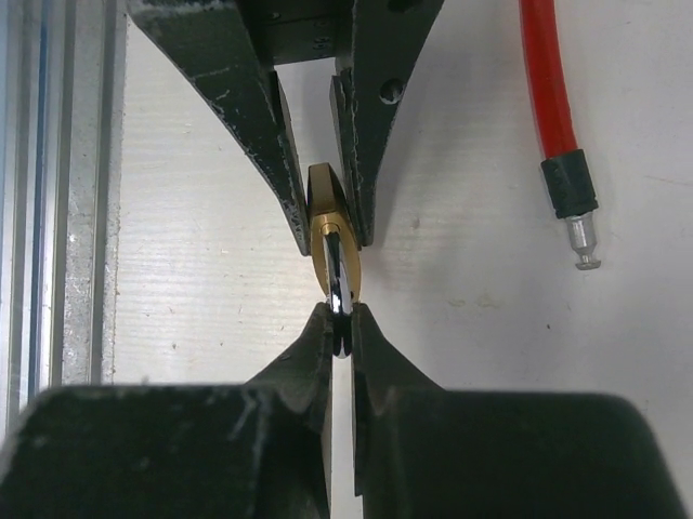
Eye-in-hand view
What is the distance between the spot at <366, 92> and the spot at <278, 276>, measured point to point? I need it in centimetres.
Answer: In the real scene, the spot at <366, 92> and the spot at <278, 276> are separated by 11.9 centimeters, point to point.
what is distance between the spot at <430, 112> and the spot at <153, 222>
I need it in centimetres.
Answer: A string stretched from the spot at <430, 112> to the spot at <153, 222> would measure 15.9 centimeters.
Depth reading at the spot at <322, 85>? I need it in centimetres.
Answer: The distance between the lens and the spot at <322, 85> is 20.9 centimeters.
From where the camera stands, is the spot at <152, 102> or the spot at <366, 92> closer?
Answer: Checking the spot at <152, 102> against the spot at <366, 92>, the one with less depth is the spot at <366, 92>.
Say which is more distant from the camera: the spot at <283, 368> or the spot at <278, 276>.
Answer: As for the spot at <283, 368> and the spot at <278, 276>, the farther away is the spot at <278, 276>.
